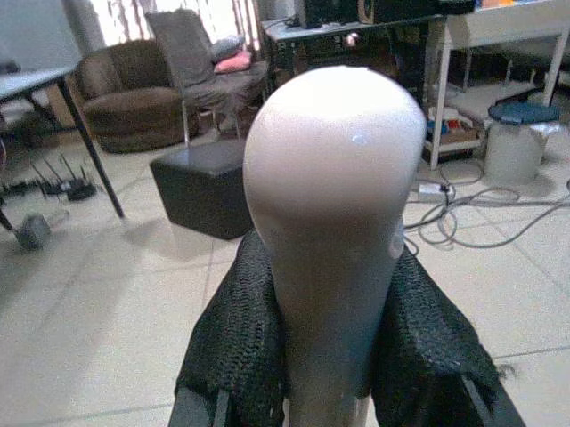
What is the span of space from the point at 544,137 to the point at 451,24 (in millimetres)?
528

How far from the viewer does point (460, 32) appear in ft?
4.30

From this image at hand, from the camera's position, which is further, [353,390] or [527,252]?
[527,252]

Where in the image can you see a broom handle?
[331, 223]

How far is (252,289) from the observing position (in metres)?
0.06

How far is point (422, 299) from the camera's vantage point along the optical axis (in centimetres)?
6.3

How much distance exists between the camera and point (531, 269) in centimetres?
103.5

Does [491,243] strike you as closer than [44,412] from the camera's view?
No

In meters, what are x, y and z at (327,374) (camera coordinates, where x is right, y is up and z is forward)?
(0.007, -0.029, 0.067)

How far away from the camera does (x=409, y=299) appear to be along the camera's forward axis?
2.49 inches

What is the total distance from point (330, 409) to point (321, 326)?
0.090 feet

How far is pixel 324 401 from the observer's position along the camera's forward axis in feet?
0.24

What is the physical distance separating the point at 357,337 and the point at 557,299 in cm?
114.0

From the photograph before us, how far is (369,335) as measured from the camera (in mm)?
62

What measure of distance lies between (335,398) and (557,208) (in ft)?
4.94

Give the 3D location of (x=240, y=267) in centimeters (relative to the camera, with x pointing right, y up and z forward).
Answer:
(-0.9, -1.0, 7.0)

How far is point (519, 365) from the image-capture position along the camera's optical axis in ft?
2.69

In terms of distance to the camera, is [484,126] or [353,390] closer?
[353,390]
